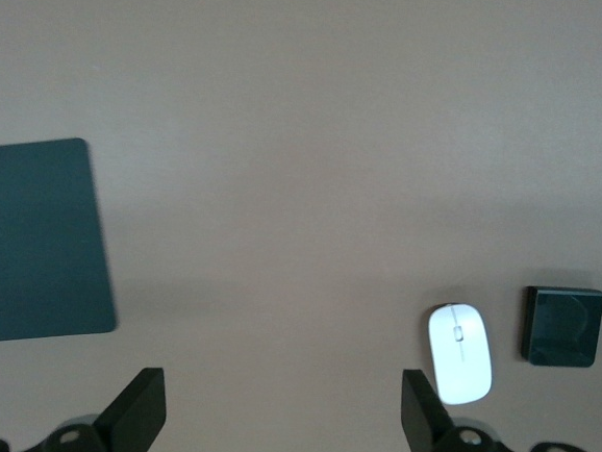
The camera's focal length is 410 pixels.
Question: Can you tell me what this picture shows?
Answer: A robot gripper's two black fingers reach in over a plain light surface holding a white computer mouse, a glossy dark square item and a flat dark teal mat or pad.

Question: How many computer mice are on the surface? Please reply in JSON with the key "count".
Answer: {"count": 1}

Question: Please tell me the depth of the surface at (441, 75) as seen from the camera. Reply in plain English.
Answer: I'd say 39.7 centimeters.

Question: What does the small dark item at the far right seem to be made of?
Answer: Shiny dark plastic or glass

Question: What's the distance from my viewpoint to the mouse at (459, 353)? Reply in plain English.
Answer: That's 40.9 centimeters.

